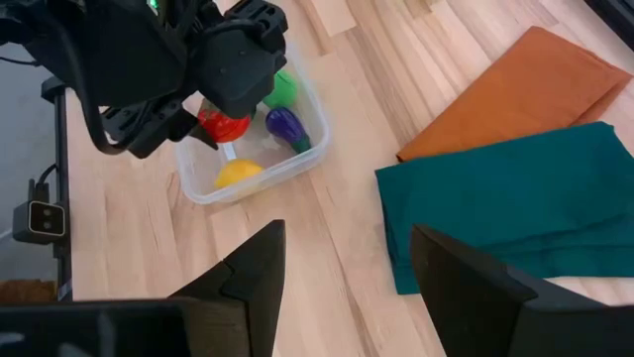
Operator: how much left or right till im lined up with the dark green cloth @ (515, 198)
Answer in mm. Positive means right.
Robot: +188
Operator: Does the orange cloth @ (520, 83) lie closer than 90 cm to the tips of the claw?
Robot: Yes
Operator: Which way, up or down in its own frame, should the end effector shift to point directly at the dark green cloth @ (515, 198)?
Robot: down
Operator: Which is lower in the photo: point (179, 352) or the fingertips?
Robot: Point (179, 352)
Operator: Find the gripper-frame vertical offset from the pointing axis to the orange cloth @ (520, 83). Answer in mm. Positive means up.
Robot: +33
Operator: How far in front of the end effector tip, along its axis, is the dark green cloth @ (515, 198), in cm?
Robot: 19.4
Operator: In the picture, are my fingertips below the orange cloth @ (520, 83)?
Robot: Yes
